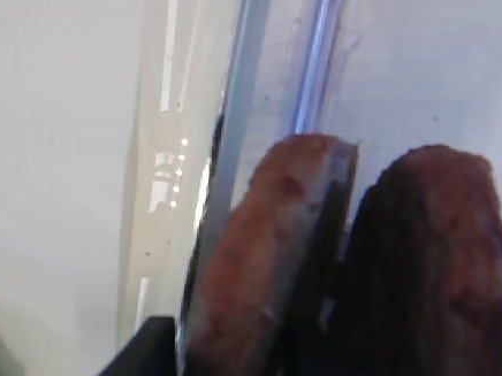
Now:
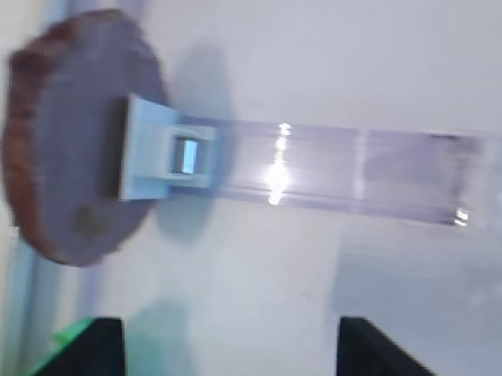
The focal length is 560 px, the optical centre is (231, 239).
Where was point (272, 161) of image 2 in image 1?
out of view
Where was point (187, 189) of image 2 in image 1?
hidden
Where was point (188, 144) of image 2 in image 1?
hidden
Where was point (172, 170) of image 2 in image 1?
hidden
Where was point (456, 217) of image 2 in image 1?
out of view
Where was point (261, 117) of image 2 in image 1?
out of view
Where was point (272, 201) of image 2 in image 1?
out of view
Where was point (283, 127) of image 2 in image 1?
out of view
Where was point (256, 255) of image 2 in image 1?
out of view
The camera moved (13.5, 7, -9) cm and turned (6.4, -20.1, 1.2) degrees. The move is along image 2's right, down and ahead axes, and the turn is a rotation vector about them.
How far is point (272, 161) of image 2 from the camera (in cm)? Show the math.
Same point in image 1: out of view, so can't triangulate
Depth by eye ≈ 23.4 cm
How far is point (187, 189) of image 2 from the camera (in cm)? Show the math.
Same point in image 1: hidden, so can't triangulate
Depth by eye ≈ 24.8 cm
